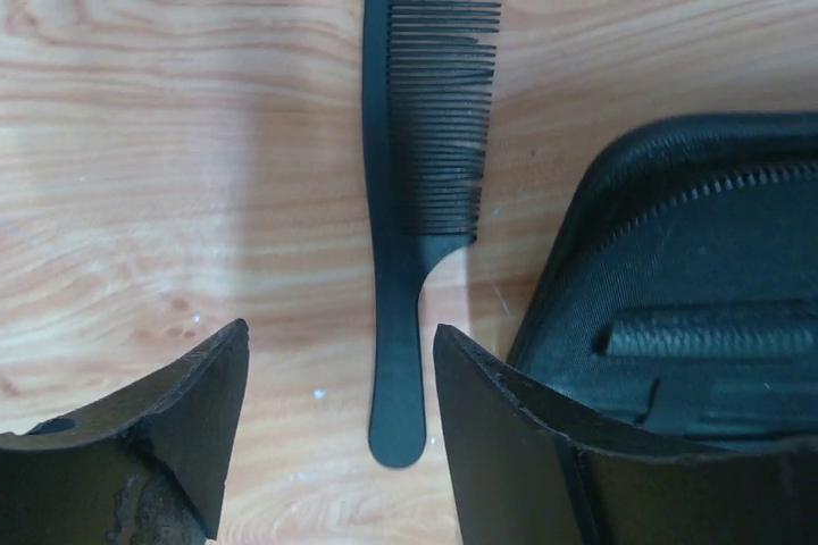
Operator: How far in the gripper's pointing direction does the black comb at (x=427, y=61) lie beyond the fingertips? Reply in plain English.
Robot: Depth-wise, along the approach, the black comb at (x=427, y=61) lies in front of the fingers by 2.0 inches.
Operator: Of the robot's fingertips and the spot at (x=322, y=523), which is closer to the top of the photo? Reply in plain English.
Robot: The robot's fingertips are nearer the top of the photo than the spot at (x=322, y=523).
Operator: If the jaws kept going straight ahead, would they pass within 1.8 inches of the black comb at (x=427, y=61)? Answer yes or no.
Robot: no
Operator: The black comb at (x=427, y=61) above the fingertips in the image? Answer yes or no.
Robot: Yes.
